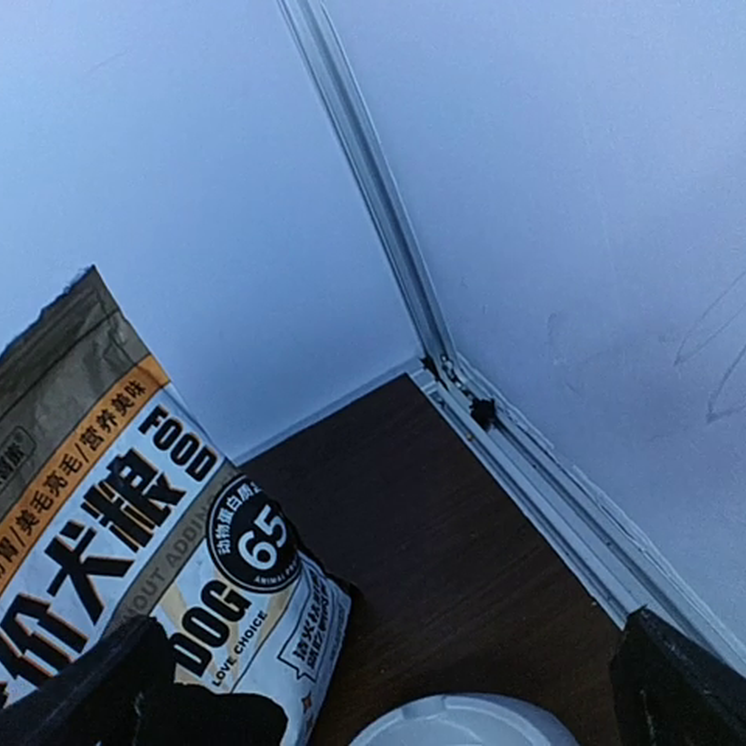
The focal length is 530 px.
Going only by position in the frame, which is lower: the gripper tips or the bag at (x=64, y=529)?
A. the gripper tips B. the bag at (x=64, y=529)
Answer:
A
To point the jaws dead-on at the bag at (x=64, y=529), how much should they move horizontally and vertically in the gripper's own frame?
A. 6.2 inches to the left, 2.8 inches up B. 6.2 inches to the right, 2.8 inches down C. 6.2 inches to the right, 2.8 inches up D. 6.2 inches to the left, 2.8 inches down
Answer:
D
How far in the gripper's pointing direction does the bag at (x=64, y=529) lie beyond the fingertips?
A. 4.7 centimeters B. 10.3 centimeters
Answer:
B
